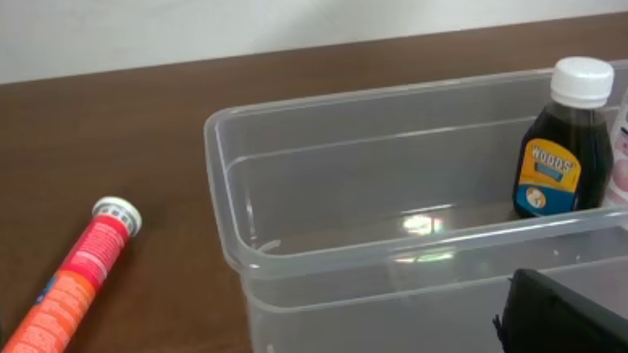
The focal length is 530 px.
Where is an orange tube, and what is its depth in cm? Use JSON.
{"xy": [33, 350], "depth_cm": 26.2}
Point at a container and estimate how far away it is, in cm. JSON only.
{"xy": [344, 305], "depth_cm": 22.8}
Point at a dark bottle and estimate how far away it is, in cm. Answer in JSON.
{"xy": [564, 170], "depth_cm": 31.8}
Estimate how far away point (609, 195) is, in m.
0.338
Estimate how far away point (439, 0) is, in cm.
65.6
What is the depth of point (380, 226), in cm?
36.4
